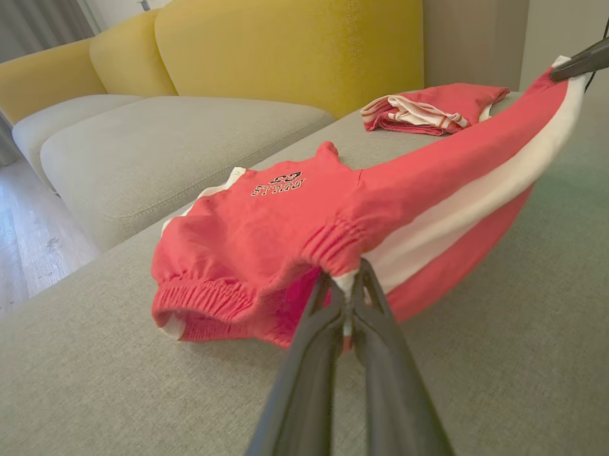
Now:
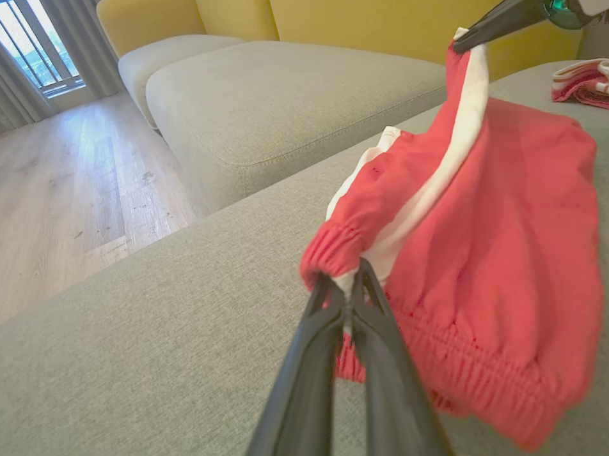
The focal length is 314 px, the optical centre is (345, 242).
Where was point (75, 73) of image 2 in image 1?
out of view
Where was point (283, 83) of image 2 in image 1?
[167, 137]
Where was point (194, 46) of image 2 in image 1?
[90, 108]
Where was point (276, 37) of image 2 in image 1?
[174, 92]
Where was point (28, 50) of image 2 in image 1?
out of view
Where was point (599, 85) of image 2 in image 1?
[390, 115]
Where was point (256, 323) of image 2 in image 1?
[96, 337]
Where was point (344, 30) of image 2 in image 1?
[231, 82]
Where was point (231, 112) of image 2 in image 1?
[116, 169]
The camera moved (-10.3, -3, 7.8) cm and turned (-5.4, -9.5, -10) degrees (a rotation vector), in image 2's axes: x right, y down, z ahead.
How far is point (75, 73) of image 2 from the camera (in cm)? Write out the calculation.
Match in image 1: out of view, so can't triangulate
Depth by eye ≈ 260.2 cm
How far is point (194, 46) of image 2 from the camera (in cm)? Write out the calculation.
Match in image 1: (90, 108)
Lens distortion: too large to triangulate
Depth by eye ≈ 144.3 cm
